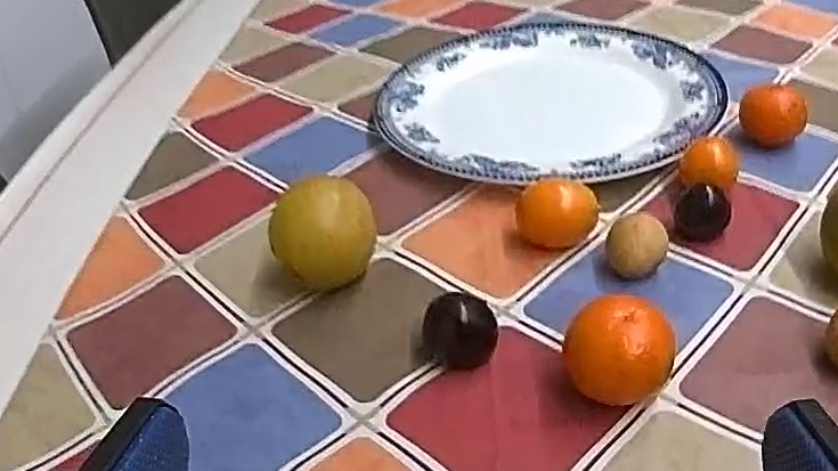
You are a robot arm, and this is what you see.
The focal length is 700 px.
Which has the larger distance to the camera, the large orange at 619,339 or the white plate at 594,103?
white plate
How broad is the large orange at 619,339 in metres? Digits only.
0.039
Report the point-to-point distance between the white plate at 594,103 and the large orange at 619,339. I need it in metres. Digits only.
0.236
